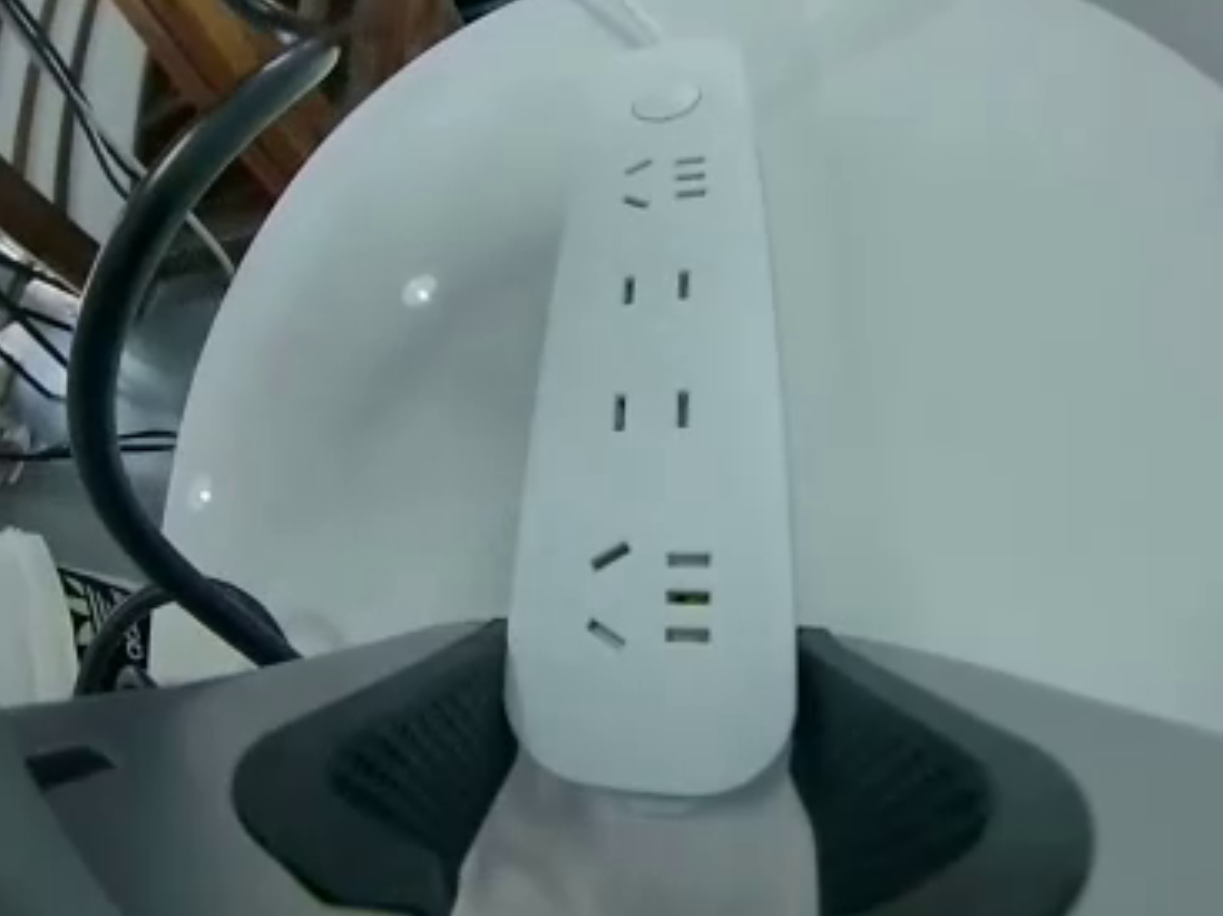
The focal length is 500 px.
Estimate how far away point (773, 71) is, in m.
0.199
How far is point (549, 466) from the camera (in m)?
0.104
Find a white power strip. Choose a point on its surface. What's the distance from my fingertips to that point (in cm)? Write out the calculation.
Where the fingertips would meet: at (635, 626), depth ≈ 10.7 cm
White power strip: at (653, 630), depth ≈ 8.4 cm
Ahead = object depth − fingertip depth = 8.4 − 10.7 = -2.3 cm
Right of the fingertips ≈ 0.5 cm
Down from the fingertips ≈ -1.1 cm
Straight-line distance = √(ahead² + right² + down²) = √((-2.3)² + 0.5² + (-1.1)²) = 2.6 cm
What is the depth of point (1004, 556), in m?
0.109
